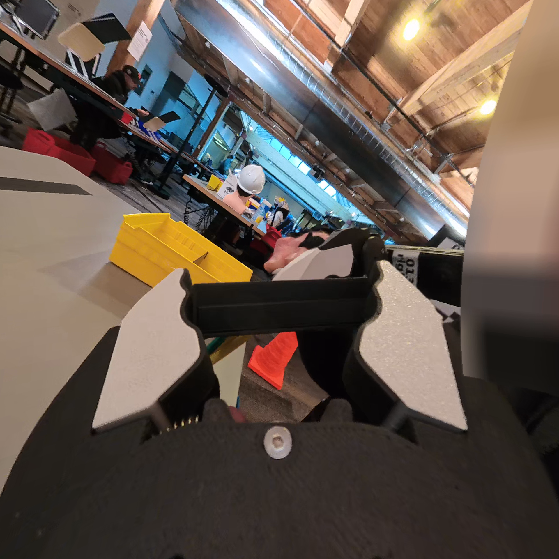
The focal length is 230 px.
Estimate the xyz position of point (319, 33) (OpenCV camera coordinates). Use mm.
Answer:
(566, -3504, 3342)

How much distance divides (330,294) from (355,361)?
0.172 ft

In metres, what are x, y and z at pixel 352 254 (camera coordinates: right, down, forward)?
(0.065, -0.022, 0.208)

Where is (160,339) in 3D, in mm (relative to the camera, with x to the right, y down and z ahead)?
(-39, 20, 77)

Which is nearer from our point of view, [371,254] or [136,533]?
[136,533]

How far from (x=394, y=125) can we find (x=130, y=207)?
176.52 inches

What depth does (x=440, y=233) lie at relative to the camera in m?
0.624

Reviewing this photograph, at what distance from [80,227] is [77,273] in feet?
0.597

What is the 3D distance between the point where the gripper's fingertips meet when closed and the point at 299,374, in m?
2.092

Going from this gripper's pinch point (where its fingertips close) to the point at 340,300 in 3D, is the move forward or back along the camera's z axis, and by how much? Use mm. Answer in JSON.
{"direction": "back", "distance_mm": 22}

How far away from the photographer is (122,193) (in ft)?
9.578

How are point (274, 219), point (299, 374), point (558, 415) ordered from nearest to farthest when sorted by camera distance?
point (558, 415), point (299, 374), point (274, 219)

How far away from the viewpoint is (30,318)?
0.955 feet

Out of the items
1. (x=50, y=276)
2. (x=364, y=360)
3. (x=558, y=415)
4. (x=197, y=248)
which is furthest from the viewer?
(x=197, y=248)

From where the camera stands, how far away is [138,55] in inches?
136.85

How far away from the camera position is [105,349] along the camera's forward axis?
0.074 meters

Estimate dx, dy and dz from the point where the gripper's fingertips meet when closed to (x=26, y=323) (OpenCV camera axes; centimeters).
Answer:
(-30.5, 6.3, 14.0)

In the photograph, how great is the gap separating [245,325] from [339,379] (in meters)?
0.324

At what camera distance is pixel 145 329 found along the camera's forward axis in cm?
8.1

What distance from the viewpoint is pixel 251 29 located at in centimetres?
312.6

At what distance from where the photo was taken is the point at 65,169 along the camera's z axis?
71.5 centimetres

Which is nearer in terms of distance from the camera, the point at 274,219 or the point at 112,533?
the point at 112,533

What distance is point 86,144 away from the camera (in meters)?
2.722

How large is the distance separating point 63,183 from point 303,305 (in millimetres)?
830

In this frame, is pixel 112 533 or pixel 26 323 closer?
pixel 112 533

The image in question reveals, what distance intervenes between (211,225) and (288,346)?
1148 mm

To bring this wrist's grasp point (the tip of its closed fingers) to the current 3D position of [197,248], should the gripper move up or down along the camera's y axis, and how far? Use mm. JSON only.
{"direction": "up", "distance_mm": 77}
